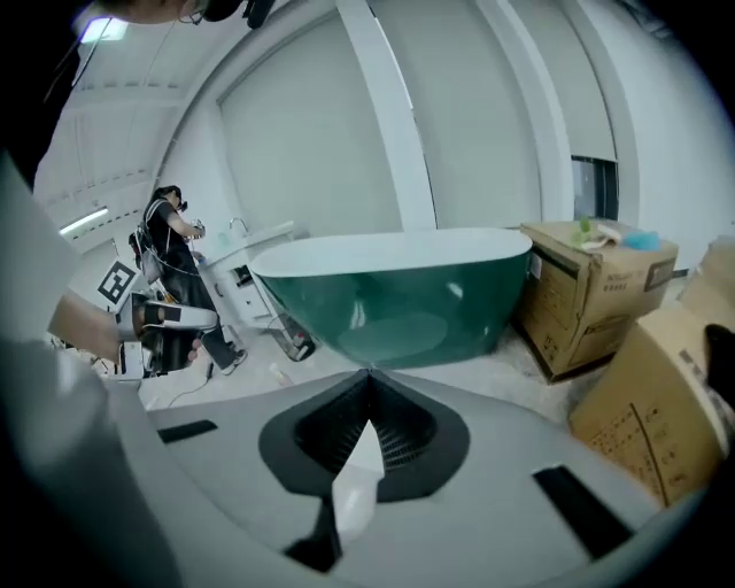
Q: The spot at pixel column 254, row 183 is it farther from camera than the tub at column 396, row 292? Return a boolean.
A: true
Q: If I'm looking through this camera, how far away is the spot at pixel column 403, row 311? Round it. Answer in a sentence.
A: The estimated depth of the spot at pixel column 403, row 311 from the camera is 54 cm.
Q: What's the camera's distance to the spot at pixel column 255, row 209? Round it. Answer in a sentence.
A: Looking through the camera, the spot at pixel column 255, row 209 is about 137 cm away.
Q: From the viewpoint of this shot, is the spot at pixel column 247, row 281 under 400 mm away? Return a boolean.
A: false
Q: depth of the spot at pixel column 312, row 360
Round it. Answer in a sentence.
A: Relative to the camera, the spot at pixel column 312, row 360 sits at a depth of 97 cm.
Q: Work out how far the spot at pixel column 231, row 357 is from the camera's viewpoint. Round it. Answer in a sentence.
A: In camera coordinates, the spot at pixel column 231, row 357 has a depth of 99 cm.
